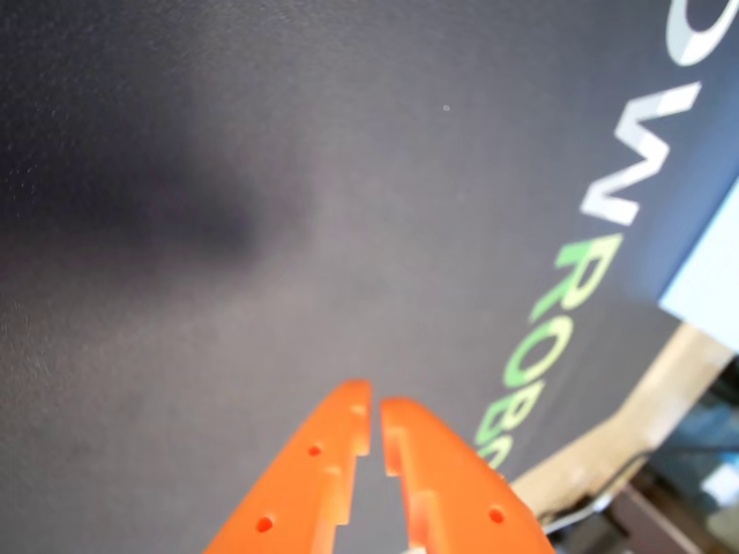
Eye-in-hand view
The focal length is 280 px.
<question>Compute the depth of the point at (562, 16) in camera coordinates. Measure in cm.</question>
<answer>Roughly 14.1 cm.</answer>
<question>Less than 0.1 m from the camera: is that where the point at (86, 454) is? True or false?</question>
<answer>false</answer>
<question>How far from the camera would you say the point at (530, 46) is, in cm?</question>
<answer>About 14.1 cm.</answer>
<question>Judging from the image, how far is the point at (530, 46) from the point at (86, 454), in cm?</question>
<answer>About 29.6 cm apart.</answer>
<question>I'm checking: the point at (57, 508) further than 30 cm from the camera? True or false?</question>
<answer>false</answer>
